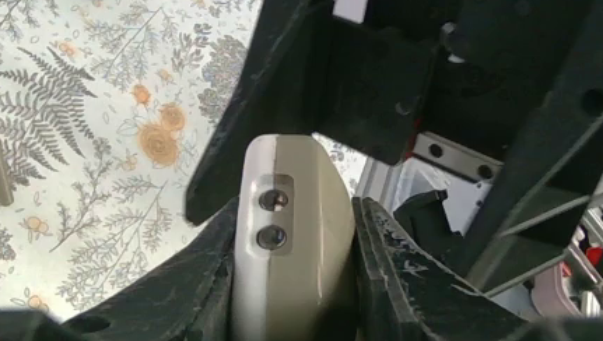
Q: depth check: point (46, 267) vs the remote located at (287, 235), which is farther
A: Point (46, 267)
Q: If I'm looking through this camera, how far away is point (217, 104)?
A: 673 millimetres
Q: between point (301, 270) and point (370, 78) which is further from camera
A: Point (370, 78)
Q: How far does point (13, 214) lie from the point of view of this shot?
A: 456 millimetres
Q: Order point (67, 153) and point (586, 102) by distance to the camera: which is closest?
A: Point (586, 102)
